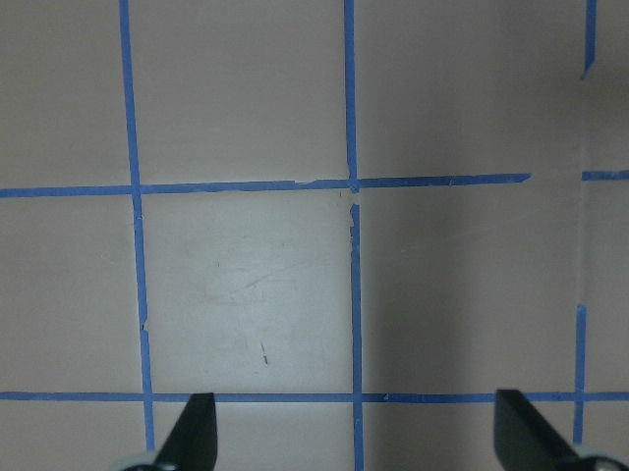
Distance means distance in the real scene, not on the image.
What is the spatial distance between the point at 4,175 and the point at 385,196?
420 mm

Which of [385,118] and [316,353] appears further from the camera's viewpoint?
[316,353]

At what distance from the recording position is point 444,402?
0.518 meters

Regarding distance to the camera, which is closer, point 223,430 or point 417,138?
point 417,138

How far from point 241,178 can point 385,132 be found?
0.160m

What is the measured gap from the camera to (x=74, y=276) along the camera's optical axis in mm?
520

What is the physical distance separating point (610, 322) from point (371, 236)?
0.275 metres

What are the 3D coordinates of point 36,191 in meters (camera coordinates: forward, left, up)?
(0.507, 0.316, 0.047)

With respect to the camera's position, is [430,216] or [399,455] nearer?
[430,216]

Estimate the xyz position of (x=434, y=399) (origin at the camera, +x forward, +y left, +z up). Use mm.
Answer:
(517, -126, -186)

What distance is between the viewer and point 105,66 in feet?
1.582

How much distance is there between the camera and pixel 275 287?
509 millimetres

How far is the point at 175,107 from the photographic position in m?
0.485

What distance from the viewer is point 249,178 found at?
492mm

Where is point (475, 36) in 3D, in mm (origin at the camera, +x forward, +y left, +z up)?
(457, -152, 198)

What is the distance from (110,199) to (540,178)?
45.9 cm

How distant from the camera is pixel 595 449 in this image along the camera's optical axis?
514 millimetres

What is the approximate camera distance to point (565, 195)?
1.562ft

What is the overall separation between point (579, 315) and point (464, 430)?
18.0 cm

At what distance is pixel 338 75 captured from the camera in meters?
0.471

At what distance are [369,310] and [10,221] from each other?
1.358 feet
